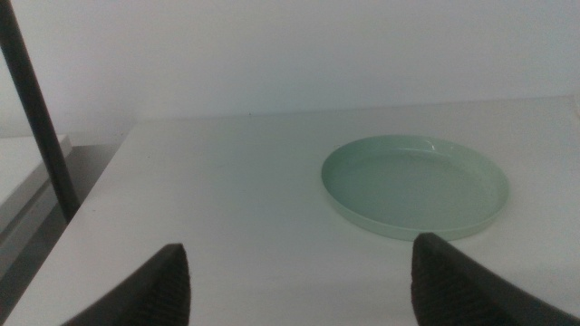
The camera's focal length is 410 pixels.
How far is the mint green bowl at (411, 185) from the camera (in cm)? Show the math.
Actual size ≈ 17.8 cm
Edges: (325, 187), (507, 187)
Size in pixels = 507 - 325 = 182 px
Distance from the camera = focal length · actual size / size in pixels = 410 · 17.8 / 182 = 40.1 cm
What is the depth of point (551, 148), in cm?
49.8
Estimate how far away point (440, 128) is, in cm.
56.2
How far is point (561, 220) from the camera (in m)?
0.375
